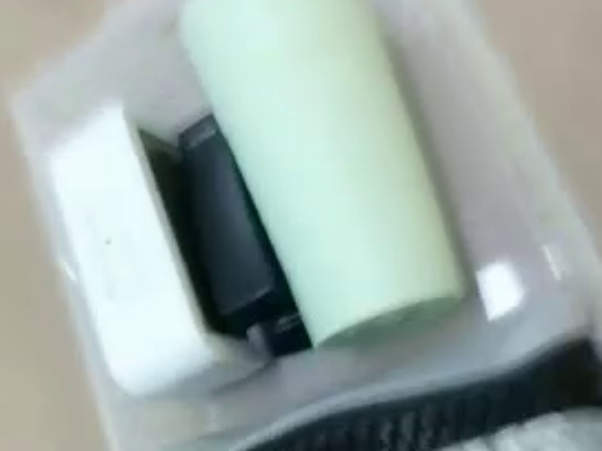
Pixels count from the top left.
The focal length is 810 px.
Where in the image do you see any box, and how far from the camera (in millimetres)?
<125, 243>, 339 millimeters
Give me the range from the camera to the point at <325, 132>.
308 millimeters
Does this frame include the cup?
Yes
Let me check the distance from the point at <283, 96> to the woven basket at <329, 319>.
Not in this picture
